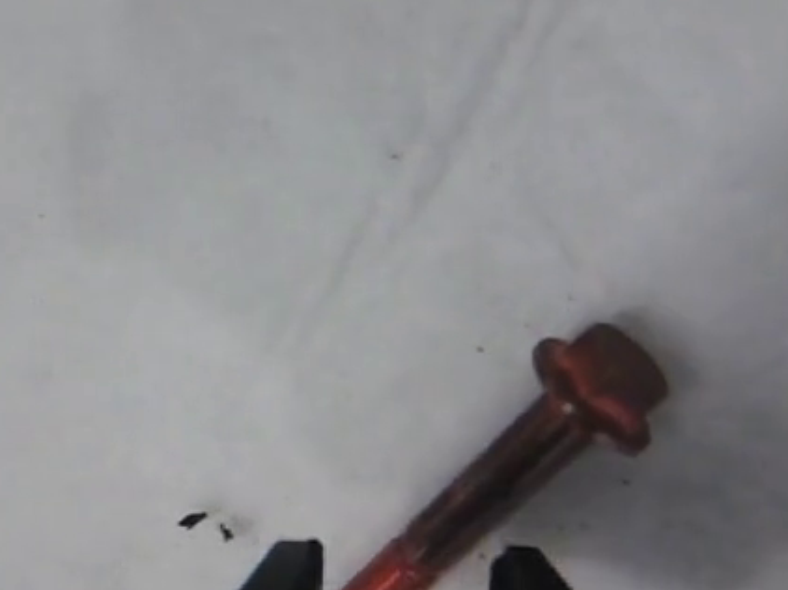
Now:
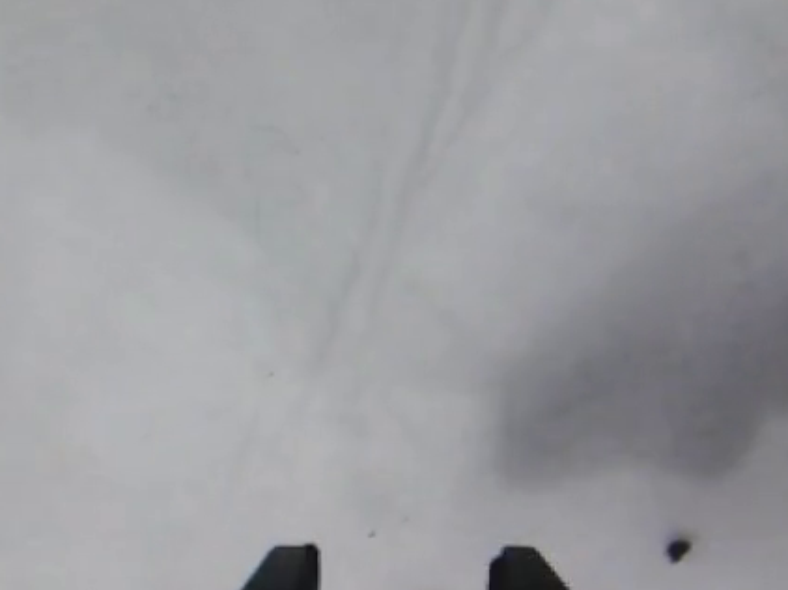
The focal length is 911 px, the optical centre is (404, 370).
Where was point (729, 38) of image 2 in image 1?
out of view
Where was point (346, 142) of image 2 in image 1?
out of view
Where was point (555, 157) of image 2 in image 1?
out of view
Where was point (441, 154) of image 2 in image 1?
out of view
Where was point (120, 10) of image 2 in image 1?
out of view
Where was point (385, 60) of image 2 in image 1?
out of view
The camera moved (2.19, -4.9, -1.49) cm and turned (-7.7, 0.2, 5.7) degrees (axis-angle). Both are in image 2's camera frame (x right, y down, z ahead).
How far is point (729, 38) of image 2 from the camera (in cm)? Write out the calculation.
Match in image 1: out of view, so can't triangulate
Estimated depth ≈ 11.7 cm
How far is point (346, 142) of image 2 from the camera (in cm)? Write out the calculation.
Match in image 1: out of view, so can't triangulate
Estimated depth ≈ 13.8 cm
